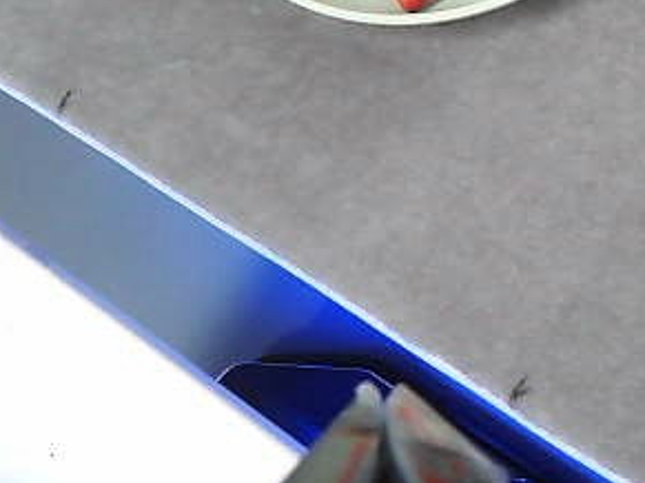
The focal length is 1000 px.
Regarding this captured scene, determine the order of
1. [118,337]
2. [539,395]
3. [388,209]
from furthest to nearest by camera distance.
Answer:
[118,337]
[388,209]
[539,395]

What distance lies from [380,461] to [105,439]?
0.281 metres

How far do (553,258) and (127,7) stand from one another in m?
0.203

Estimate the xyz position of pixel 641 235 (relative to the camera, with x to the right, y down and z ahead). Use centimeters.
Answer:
(10.6, -0.2, 32.6)

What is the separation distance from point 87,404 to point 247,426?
6.7 cm

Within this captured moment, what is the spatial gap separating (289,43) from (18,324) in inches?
6.05

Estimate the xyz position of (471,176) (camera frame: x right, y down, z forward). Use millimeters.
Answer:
(53, -23, 350)

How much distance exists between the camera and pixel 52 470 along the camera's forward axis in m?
0.385

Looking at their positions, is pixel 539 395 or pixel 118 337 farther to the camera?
pixel 118 337

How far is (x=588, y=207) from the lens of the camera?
1.095ft

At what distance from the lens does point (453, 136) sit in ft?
1.168

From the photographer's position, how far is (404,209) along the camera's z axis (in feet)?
1.167

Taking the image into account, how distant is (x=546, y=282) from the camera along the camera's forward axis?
33.3cm

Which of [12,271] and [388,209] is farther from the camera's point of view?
[12,271]

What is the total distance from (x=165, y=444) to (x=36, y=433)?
0.058 m

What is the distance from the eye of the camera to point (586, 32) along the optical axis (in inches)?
13.69

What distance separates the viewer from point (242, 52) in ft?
1.287

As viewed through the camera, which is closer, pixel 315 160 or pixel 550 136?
pixel 550 136

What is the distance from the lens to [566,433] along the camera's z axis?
321 millimetres

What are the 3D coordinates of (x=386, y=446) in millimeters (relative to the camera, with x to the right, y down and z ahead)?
(7, 23, 114)

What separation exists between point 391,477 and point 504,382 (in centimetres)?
22.6

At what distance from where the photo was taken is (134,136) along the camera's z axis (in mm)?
398

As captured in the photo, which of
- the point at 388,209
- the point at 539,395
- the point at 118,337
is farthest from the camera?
the point at 118,337
